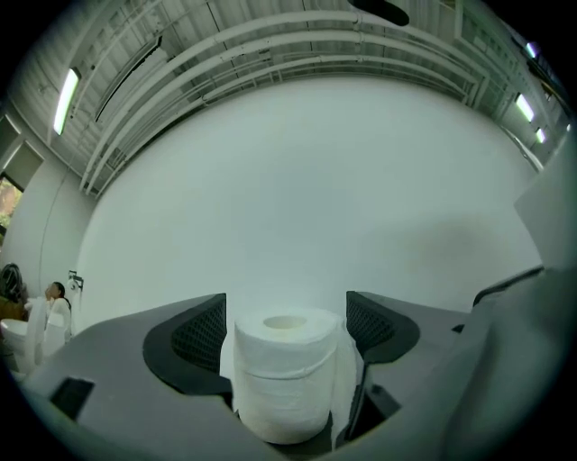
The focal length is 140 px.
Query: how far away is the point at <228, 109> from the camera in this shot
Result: 70.3 cm.
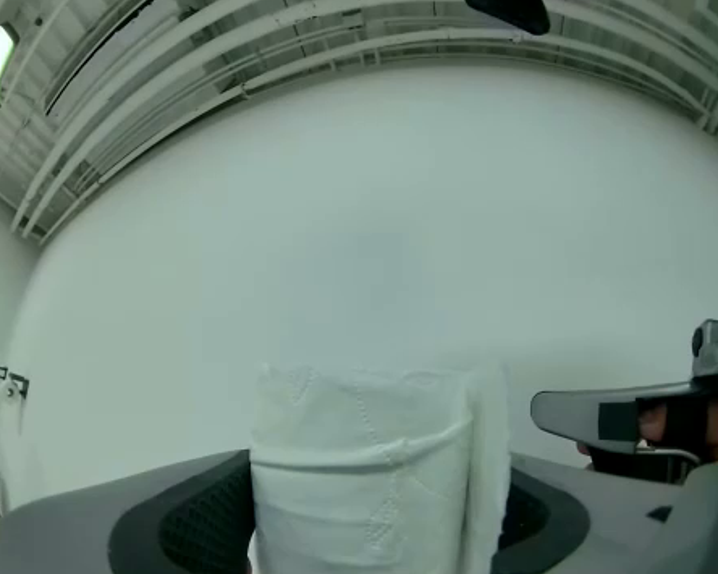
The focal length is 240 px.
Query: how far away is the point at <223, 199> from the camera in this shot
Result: 68.3 cm.
